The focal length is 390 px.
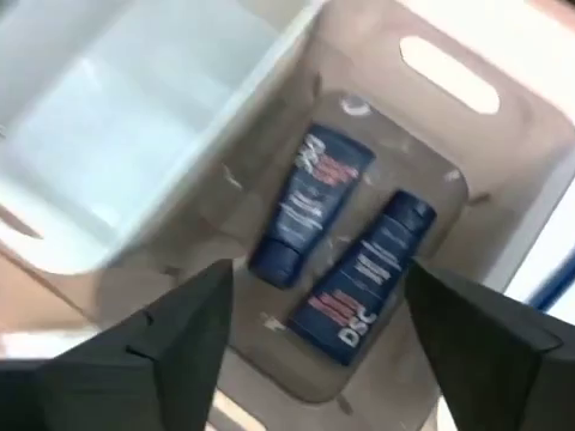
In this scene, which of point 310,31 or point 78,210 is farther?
point 78,210

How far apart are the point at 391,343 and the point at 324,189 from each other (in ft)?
0.326

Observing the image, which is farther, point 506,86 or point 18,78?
point 18,78

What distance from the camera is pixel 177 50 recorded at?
0.260 meters

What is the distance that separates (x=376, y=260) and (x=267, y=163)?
90mm

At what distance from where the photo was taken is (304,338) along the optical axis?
0.226 metres

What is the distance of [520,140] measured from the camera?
199 mm

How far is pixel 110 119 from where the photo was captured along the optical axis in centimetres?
25.1

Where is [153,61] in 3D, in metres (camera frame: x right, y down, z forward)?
(-0.088, -0.102, 0.258)

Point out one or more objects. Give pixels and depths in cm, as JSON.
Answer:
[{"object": "bin", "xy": [485, 155], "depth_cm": 22.5}]

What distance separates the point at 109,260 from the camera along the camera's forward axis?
158 mm

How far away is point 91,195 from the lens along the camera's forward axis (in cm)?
24.3

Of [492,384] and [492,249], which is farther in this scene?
[492,249]

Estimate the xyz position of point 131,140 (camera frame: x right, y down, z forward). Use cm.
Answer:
(-9.9, -4.8, 24.9)

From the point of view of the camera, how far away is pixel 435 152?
0.252 m

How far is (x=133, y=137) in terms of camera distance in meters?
0.250

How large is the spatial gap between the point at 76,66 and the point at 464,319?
10.78 inches

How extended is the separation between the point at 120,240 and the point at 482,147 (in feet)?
0.648
